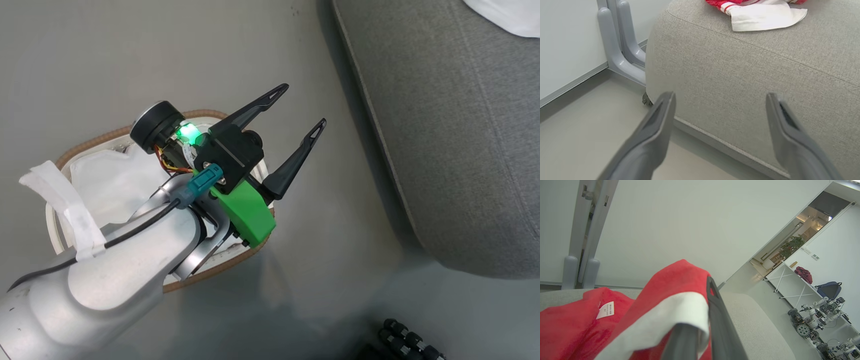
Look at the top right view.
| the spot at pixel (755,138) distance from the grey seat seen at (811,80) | 148 millimetres |
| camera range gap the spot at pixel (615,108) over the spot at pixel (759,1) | 269 millimetres |
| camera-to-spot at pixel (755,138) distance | 408 millimetres |
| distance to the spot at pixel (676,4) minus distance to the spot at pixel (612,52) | -237 millimetres |
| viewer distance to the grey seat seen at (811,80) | 321 millimetres |
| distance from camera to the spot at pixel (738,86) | 369 millimetres |
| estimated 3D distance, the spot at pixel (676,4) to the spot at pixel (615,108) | 361 millimetres |
